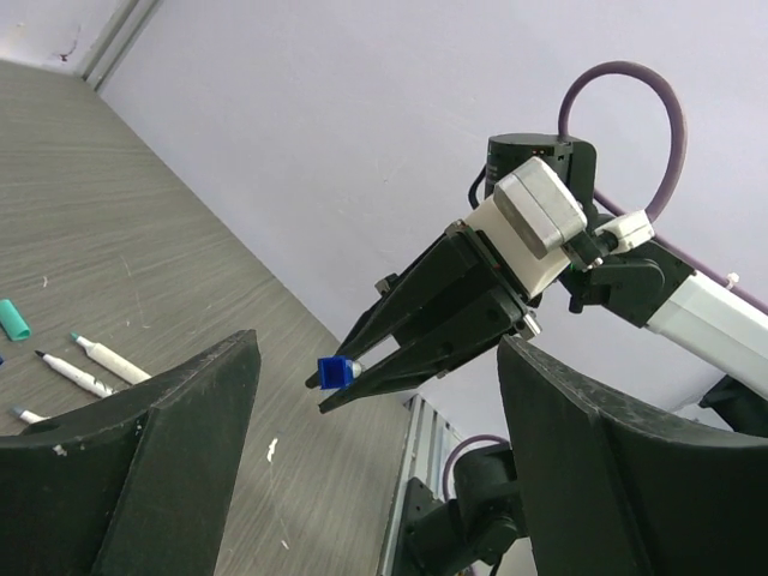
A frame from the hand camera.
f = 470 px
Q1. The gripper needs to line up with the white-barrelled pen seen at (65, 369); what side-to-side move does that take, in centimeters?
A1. left by 23.4

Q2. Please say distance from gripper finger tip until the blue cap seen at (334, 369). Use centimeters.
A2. 5.3

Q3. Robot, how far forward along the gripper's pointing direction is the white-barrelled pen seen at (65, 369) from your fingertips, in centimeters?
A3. 9.1

